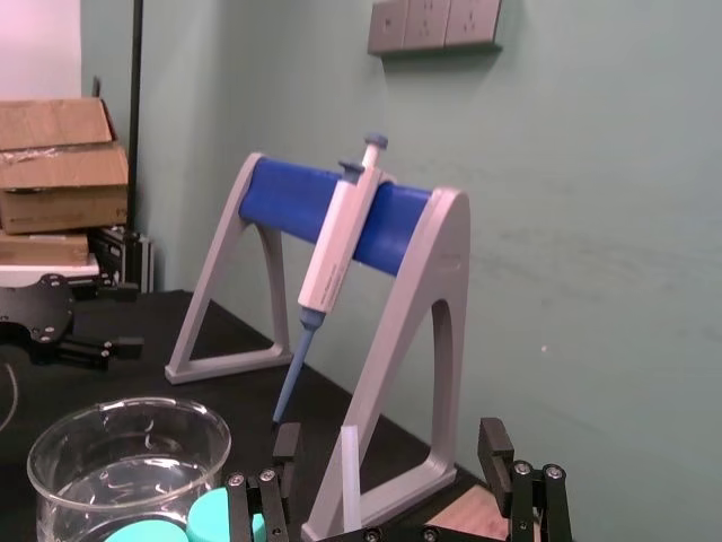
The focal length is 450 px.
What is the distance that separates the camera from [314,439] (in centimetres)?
45.4

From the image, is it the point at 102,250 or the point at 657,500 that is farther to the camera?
the point at 102,250

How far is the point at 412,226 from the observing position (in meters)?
0.329

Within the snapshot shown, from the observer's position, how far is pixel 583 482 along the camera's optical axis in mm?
639

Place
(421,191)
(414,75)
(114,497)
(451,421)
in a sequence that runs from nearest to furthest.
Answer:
1. (114,497)
2. (421,191)
3. (451,421)
4. (414,75)

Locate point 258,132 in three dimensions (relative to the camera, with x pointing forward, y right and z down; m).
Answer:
(1.139, -0.274, -0.374)

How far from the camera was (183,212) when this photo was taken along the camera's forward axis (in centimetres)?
148.1

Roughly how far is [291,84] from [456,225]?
862mm

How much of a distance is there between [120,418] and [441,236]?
0.233 metres

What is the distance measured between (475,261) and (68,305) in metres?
0.569

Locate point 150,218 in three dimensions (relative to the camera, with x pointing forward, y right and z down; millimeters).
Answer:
(1677, -816, -226)

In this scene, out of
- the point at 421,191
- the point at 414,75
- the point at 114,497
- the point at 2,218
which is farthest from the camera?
the point at 2,218

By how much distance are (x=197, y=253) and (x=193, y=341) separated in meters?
0.985

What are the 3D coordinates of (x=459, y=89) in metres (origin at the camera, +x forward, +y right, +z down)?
(0.733, 0.156, -0.312)

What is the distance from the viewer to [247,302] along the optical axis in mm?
1239

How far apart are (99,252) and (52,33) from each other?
1.215 m

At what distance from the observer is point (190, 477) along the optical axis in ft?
0.853

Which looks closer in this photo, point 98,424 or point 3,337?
point 98,424

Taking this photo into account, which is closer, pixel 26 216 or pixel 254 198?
pixel 254 198

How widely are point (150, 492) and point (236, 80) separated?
1173 mm

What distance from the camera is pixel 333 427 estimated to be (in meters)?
0.481

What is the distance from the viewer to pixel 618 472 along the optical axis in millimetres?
606

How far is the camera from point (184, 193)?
4.798 feet
